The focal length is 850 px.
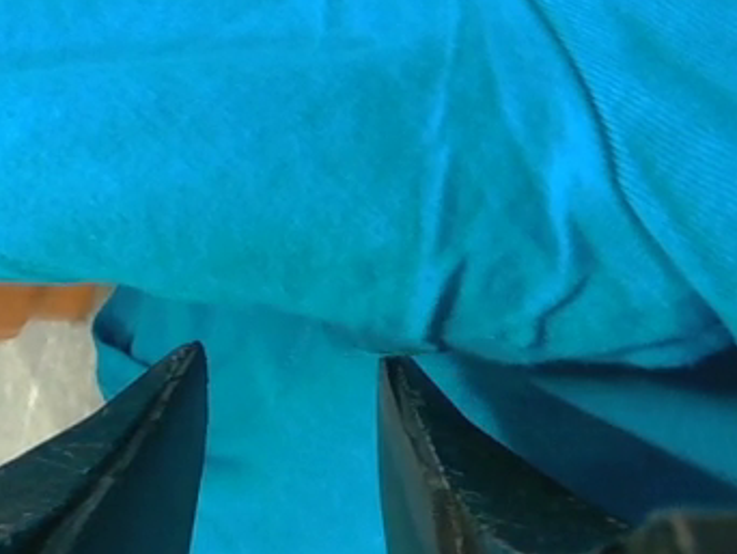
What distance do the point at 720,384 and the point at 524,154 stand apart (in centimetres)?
4.6

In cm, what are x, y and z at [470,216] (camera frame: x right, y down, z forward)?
(1.1, -0.7, 9.3)

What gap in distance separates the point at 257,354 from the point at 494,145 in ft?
0.467

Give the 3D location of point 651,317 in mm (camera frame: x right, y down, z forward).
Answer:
(28, 4, 85)

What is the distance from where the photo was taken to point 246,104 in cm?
10.2

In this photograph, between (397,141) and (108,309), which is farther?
(108,309)

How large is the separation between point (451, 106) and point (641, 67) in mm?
20

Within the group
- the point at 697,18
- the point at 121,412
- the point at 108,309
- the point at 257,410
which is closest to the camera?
the point at 697,18

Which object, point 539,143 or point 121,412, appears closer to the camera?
point 539,143

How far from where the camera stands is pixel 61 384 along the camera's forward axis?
402 mm

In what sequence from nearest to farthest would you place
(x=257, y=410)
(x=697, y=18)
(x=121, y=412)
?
(x=697, y=18) < (x=121, y=412) < (x=257, y=410)

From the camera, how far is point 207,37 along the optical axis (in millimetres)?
117

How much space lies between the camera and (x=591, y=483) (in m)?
0.130

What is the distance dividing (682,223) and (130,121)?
0.067 metres

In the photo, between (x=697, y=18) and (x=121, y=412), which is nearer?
(x=697, y=18)

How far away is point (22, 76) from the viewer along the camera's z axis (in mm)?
115

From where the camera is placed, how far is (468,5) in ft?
0.332

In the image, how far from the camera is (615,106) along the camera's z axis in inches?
3.34

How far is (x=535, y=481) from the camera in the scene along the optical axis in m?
0.091

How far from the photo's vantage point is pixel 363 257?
9.9 centimetres

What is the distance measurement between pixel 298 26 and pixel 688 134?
55 millimetres

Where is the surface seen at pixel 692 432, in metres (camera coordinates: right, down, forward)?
(0.043, 0.021, 0.116)
